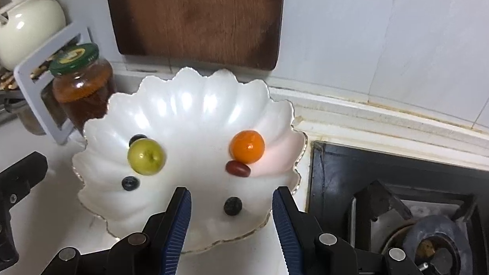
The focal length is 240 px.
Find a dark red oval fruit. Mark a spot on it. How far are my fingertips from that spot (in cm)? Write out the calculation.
Where the fingertips would meet: at (233, 194), depth ≈ 12.9 cm
Dark red oval fruit: at (238, 169), depth ≈ 29.8 cm
Ahead = object depth - fingertip depth = 29.8 - 12.9 = 16.9 cm
Right of the fingertips ≈ 0.7 cm
Down from the fingertips ≈ 1.5 cm
Straight-line distance = √(ahead² + right² + down²) = √(16.9² + 0.7² + 1.5²) = 17.0 cm
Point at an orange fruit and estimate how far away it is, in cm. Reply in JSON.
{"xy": [247, 147], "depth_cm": 29.8}
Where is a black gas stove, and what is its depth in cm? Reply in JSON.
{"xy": [426, 231], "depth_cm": 18.5}
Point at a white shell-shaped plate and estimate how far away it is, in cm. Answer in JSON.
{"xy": [189, 101], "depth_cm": 38.0}
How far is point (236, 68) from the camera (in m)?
0.373
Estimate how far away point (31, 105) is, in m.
0.275
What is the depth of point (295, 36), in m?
0.314
